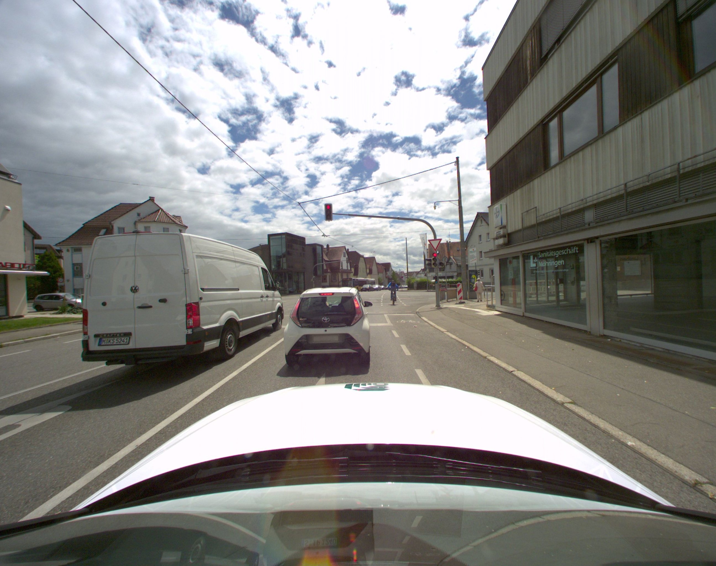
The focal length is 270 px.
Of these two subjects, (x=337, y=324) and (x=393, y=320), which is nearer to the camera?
(x=337, y=324)

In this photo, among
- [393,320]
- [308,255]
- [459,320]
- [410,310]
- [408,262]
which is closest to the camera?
[459,320]

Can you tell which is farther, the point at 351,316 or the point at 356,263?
the point at 356,263

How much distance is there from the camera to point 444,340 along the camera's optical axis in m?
7.16

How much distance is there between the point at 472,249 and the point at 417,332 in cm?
4436

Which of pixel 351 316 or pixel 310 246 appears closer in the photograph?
pixel 351 316

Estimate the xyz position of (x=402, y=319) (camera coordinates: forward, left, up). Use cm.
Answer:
(1145, -170, -159)

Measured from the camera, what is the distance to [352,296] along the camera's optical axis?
5.21 m

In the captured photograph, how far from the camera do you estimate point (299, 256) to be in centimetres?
4585

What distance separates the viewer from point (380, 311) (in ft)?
47.9

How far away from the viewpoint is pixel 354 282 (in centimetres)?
5414

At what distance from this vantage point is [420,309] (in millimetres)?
14646

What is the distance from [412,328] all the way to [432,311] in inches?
178

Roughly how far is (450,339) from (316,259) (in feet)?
153

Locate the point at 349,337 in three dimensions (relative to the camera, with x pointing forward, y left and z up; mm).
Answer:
(4885, 248, -1006)

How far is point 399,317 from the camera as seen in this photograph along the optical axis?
11.9 metres

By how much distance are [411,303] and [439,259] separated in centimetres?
6158

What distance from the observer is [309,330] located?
192 inches

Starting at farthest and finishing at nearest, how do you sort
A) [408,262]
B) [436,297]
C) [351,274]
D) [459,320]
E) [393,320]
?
[351,274] → [408,262] → [436,297] → [393,320] → [459,320]

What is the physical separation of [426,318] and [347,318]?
22.8ft

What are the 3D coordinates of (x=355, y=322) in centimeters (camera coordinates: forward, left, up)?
(504, 14, -77)

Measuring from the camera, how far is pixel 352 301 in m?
5.28

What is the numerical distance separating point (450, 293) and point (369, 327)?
18.1 metres
